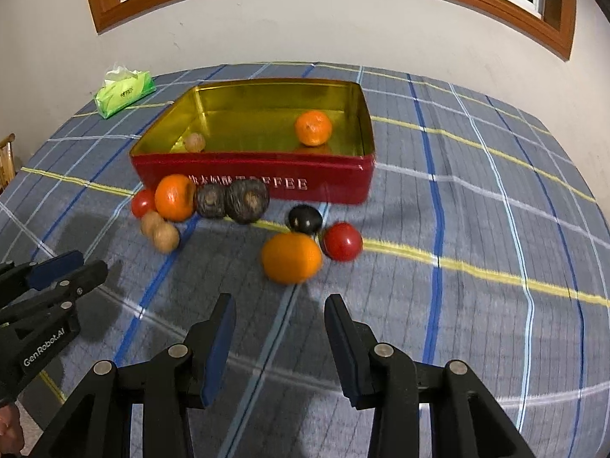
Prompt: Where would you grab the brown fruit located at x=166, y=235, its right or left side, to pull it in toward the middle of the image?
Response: right

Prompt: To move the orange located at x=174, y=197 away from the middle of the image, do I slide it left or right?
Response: left

